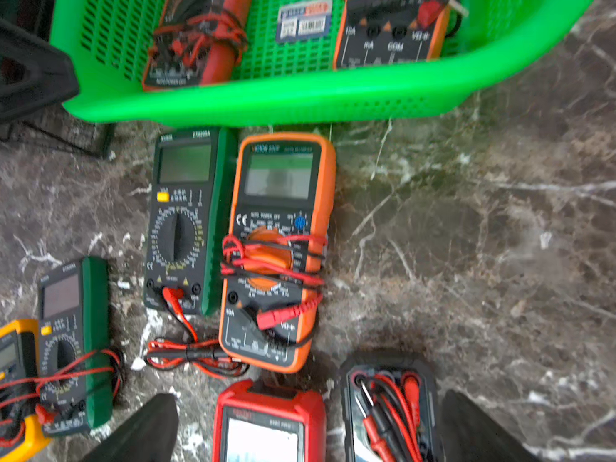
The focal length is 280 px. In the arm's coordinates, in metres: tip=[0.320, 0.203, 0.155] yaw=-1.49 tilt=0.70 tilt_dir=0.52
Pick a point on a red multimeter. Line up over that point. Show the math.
Red multimeter: pixel (268, 440)
Spot straight below the gripper: (363, 348)
Gap right in the picture ≈ -0.063 m
Gap up in the picture ≈ -0.058 m
Picture right, in the arm's axes = (cos(yaw), sin(yaw)) = (cos(-1.49), sin(-1.49)) = (0.081, -0.997)
Picture up, in the arm's axes = (-sin(yaw), cos(yaw)) = (0.997, 0.081)
Move = gap right × picture right + gap up × picture up = -0.063 × (0.081, -0.997) + (-0.058) × (0.997, 0.081) = (-0.063, 0.058) m
Goal = tip + move = (0.320, 0.203) + (-0.063, 0.058) = (0.257, 0.261) m
Distance to move = √((-0.063)² + 0.058²) = 0.086 m
Already lined up (within 0.02 m)? 0.086 ≥ 0.02, so no
